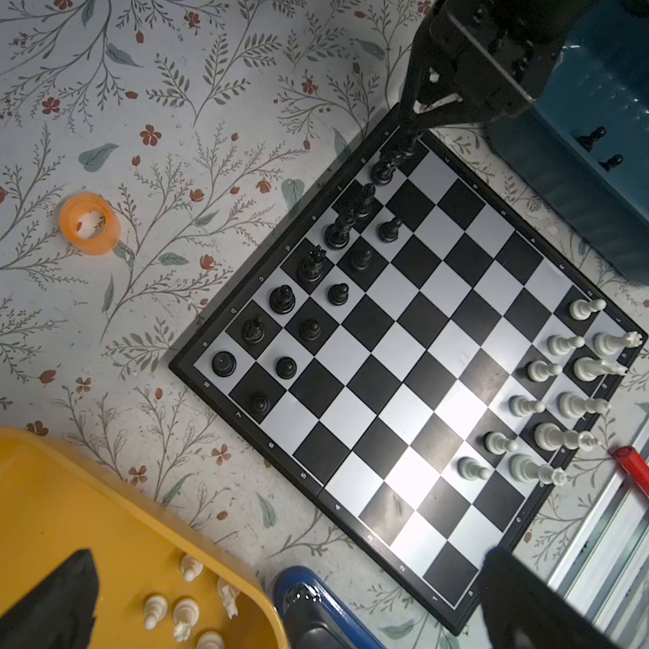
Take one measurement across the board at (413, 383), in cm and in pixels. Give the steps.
Real span: about 27.9 cm
Opposite edges: (308, 496), (546, 241)
Span in pixels = sqrt((546 - 308)^2 + (496 - 241)^2) = 349 px
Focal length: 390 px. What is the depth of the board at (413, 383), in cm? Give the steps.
Distance = focal length * real span / span in pixels = 390 * 27.9 / 349 = 31.2 cm
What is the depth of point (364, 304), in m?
0.308
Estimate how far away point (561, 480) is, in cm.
26.7
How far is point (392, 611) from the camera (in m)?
0.299
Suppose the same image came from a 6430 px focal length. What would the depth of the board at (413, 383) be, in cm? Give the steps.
Distance = focal length * real span / span in pixels = 6430 * 27.9 / 349 = 514.0 cm
